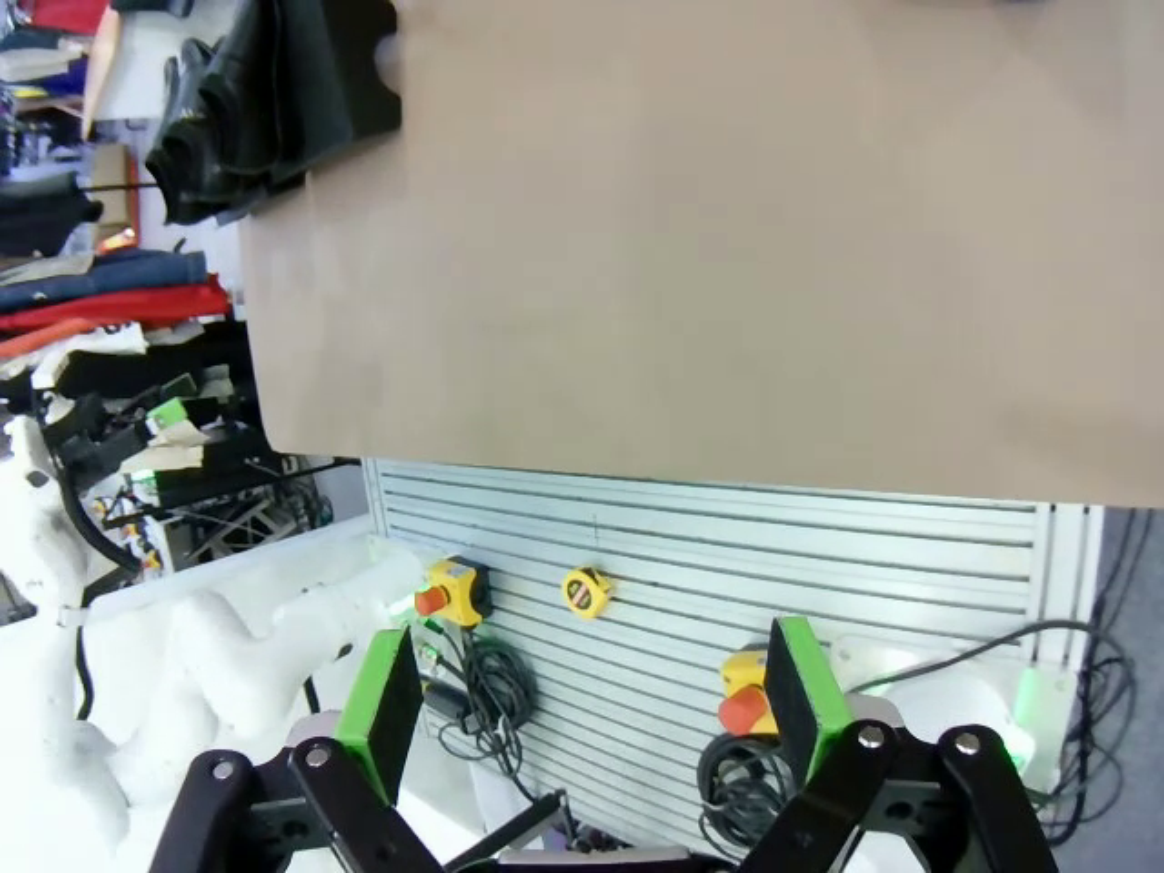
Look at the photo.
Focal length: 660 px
true width of the yellow tape measure at column 584, row 586 (cm): 6.0
